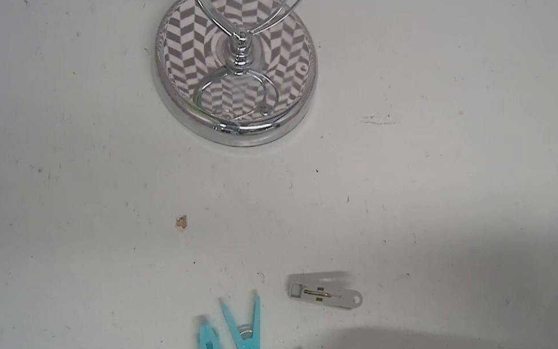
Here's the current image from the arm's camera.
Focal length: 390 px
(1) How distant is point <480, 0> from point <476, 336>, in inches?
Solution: It comes to 14.0 inches.
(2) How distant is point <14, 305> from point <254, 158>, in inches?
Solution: It comes to 8.5 inches.
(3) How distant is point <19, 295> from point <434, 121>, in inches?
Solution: It comes to 15.7 inches.
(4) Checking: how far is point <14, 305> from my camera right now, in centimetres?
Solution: It's roughly 26.5 centimetres from the lens.
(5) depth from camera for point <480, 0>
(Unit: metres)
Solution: Point <480, 0> sits about 0.483 metres away.
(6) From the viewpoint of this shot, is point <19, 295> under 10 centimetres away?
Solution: no
